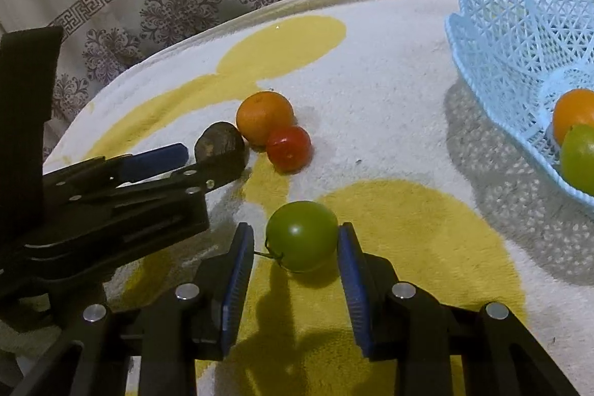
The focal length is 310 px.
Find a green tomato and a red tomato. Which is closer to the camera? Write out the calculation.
Green tomato: pixel (302, 230), depth ≈ 11.4 cm
Red tomato: pixel (289, 148), depth ≈ 18.2 cm
Depths: 11.4 < 18.2
Answer: green tomato
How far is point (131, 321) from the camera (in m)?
0.067
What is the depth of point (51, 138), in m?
0.666
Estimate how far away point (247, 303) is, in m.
0.145
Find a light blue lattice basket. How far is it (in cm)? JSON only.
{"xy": [532, 37], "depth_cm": 15.3}
